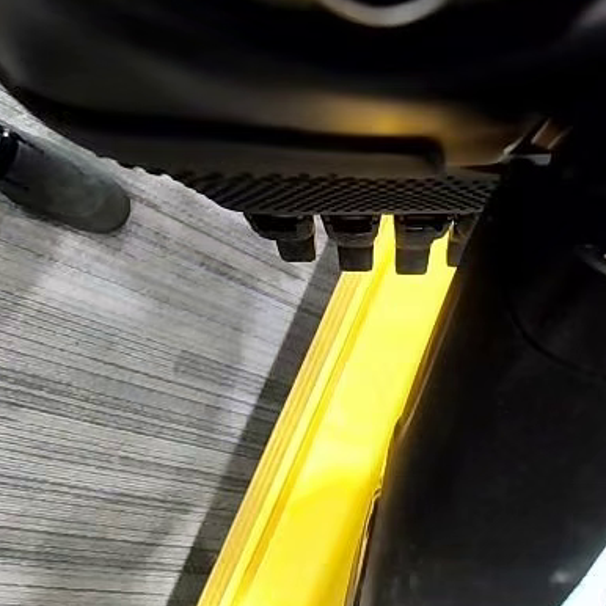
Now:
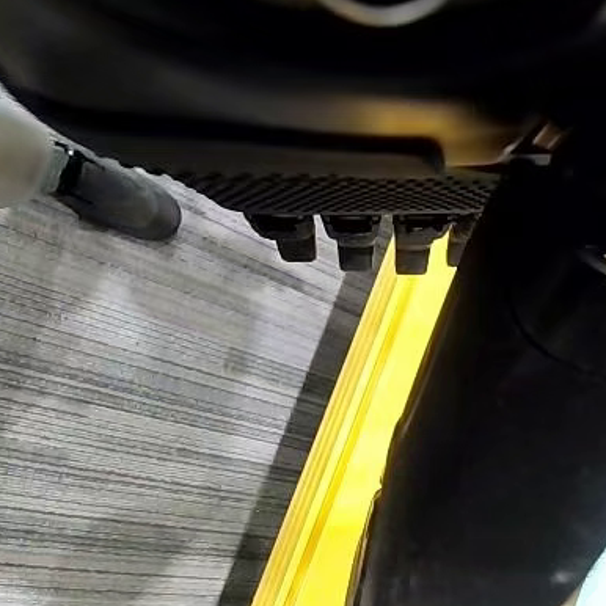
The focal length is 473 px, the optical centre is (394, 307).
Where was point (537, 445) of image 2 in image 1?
on the gripper
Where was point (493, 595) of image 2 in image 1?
on the gripper
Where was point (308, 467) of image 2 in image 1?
[256, 482]
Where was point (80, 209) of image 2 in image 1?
[16, 196]
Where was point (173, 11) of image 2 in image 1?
on the gripper
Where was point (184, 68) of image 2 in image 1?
on the gripper
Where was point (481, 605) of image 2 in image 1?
on the gripper
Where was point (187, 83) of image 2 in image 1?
on the gripper
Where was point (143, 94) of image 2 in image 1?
on the gripper
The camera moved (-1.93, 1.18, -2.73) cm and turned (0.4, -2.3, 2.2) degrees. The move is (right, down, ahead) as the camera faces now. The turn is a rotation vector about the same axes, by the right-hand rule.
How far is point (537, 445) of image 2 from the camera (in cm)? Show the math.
Match in image 1: it moves with the camera, so can't triangulate
Estimated depth ≈ 6.4 cm
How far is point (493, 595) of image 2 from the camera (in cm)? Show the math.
Match in image 1: it moves with the camera, so can't triangulate
Estimated depth ≈ 7.6 cm
